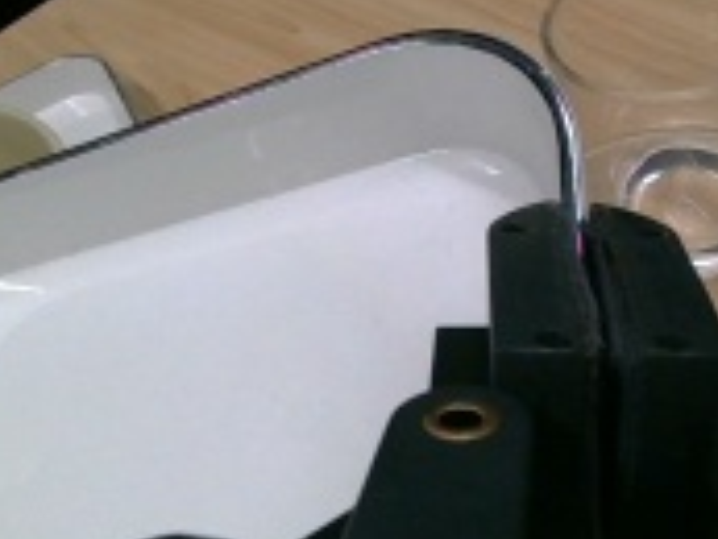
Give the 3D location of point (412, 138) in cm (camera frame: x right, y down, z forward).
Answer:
(1.2, -2.9, 19.7)

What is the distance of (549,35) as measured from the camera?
0.827ft

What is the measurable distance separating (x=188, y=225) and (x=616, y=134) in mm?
111

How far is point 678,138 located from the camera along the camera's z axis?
0.215m

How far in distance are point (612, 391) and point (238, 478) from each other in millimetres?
102

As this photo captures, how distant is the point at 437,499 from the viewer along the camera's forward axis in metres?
0.062

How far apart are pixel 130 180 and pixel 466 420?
16.4 centimetres

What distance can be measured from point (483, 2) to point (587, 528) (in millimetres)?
377

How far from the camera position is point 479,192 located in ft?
0.609

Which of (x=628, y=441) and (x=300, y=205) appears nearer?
(x=628, y=441)

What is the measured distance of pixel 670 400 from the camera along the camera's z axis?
0.074 m

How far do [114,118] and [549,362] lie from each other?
39.1cm

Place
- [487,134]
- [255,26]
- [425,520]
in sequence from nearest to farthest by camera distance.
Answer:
[425,520] → [487,134] → [255,26]

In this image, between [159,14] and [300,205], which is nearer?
[300,205]

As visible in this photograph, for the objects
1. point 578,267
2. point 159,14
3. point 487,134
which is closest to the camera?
point 578,267

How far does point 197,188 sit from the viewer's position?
21.8 cm

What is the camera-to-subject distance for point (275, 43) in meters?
0.450

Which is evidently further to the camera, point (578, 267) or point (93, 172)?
point (93, 172)

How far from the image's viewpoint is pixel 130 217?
22.7cm

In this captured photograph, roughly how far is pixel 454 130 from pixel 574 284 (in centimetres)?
10.8

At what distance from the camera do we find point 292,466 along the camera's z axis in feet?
0.531

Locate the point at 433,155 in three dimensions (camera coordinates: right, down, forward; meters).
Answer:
(0.017, -0.025, 0.197)

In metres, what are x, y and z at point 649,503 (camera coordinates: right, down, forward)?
(0.025, 0.020, 0.076)
